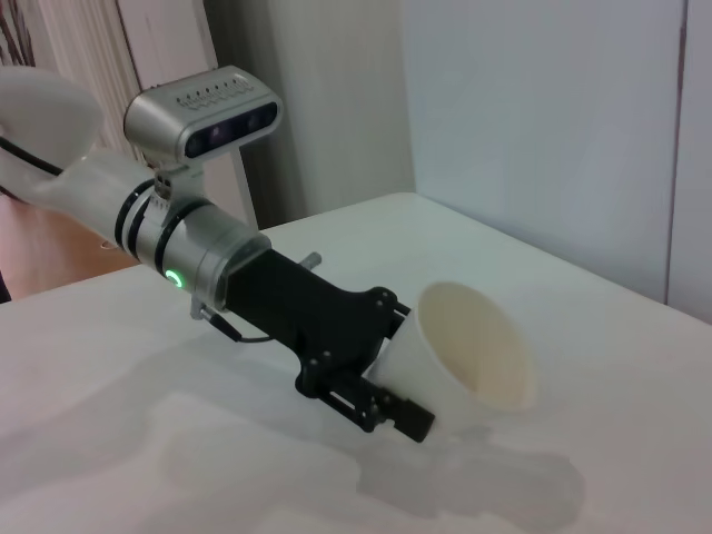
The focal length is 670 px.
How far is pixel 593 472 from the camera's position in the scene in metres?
0.432

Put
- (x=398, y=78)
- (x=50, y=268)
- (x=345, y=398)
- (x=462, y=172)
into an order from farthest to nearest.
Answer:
(x=50, y=268) → (x=398, y=78) → (x=462, y=172) → (x=345, y=398)

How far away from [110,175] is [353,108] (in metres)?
0.906

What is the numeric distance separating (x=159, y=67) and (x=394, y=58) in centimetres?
101.0

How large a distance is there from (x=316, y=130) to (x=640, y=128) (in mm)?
988

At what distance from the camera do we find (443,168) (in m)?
0.897

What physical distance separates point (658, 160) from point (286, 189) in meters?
1.329

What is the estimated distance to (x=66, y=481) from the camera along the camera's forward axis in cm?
47.7

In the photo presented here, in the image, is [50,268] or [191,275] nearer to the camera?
[191,275]

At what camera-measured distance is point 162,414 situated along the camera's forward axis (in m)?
0.538

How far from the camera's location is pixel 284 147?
5.684ft

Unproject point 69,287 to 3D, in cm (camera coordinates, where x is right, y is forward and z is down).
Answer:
(-34.1, 78.9, 2.2)

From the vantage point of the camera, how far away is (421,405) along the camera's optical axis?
1.287 feet

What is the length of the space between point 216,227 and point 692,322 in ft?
1.343

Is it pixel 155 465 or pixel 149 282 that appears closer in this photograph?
pixel 155 465

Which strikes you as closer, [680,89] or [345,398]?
[345,398]

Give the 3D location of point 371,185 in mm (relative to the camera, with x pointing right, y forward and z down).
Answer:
(15, 1336, -166)

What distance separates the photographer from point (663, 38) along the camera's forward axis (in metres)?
0.547

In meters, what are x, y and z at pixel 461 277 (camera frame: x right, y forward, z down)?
(0.102, 0.706, 0.009)

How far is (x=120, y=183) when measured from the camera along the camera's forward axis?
44.4 cm

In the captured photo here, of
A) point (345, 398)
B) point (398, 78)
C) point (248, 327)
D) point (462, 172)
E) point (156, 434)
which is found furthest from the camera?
point (398, 78)

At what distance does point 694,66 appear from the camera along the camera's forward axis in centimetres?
53.2

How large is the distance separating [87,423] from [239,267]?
0.716 feet
